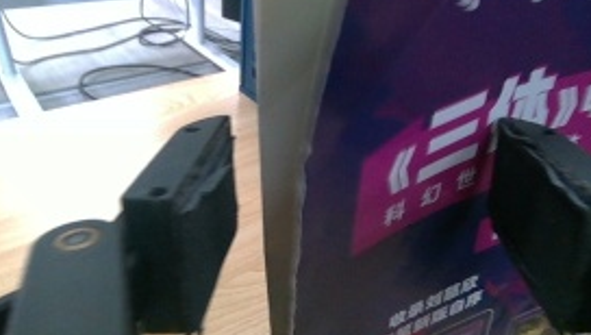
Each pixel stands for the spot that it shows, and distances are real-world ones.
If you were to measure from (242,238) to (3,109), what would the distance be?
1527 mm

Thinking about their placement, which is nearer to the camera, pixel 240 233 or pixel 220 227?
pixel 220 227

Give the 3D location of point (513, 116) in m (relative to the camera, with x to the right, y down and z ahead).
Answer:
(0.051, -0.012, 0.106)

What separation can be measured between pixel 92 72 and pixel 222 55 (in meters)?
0.510

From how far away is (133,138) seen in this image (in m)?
0.424

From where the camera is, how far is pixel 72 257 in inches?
2.78

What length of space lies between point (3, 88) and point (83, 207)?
1.587m

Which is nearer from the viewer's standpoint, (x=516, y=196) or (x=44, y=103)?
(x=516, y=196)

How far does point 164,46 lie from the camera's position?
210.0 centimetres

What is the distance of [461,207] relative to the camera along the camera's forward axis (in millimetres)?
116

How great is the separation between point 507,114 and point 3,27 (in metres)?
1.872

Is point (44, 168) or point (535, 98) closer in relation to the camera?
point (535, 98)

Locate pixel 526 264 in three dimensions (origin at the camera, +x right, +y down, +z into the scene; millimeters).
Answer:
(44, 19, 87)

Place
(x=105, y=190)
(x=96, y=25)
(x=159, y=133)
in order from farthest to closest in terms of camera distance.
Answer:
(x=96, y=25) → (x=159, y=133) → (x=105, y=190)

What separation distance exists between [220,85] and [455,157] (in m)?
0.441

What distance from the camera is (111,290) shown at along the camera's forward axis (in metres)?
0.063

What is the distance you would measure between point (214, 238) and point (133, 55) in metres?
2.064

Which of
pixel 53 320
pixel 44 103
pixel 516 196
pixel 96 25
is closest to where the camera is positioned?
pixel 53 320

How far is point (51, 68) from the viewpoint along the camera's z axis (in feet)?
6.049

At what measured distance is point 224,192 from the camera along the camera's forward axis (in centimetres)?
9.4

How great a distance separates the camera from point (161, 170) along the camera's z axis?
8.5 centimetres

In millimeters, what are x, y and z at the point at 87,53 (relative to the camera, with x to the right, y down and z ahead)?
(-836, -464, 1974)

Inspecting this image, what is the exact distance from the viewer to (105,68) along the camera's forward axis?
6.189 feet
